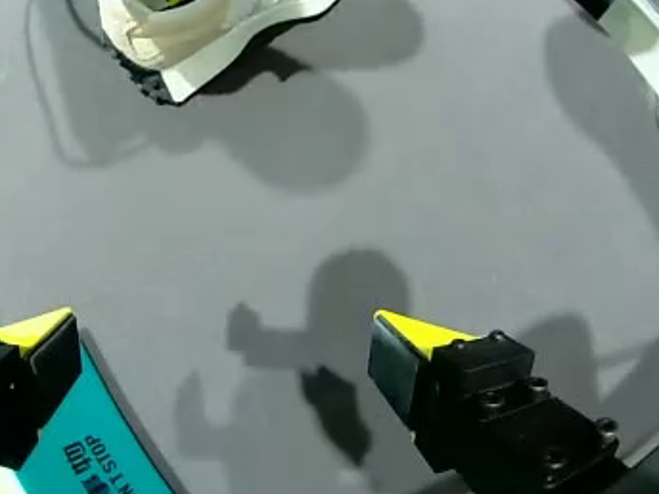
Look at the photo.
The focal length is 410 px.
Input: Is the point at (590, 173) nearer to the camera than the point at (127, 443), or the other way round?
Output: the point at (127, 443)
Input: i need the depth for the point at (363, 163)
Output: 31.1 cm
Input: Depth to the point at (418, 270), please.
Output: 29.9 cm
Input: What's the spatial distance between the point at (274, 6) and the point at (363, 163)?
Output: 15.2 cm
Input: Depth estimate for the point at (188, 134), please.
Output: 31.1 cm
